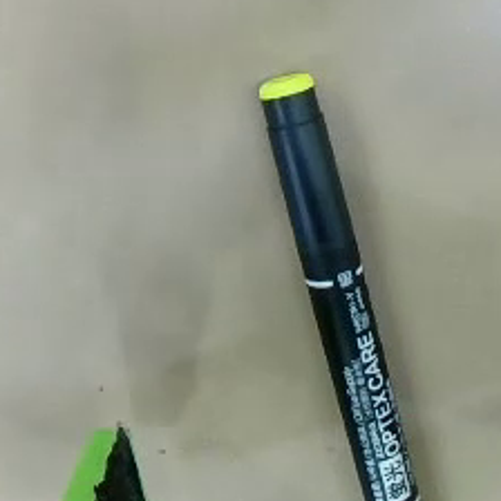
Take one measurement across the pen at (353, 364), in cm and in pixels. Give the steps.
Physical size ≈ 1.0 cm
Edges: (328, 372), (382, 357)
Apparent size = √((382 − 328)² + (372 − 357)²) = 56 px
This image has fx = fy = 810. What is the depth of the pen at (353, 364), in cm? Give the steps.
Distance from the camera = focal length × physical size ÷ apparent size = 810 × 1.0 ÷ 56 = 14.5 cm
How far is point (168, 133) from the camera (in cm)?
14.4
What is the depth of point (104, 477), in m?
0.12
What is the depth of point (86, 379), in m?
0.16
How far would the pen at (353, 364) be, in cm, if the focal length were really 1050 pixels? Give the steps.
Distance from the camera = focal length × physical size ÷ apparent size = 1050 × 1.0 ÷ 56 = 18.8 cm
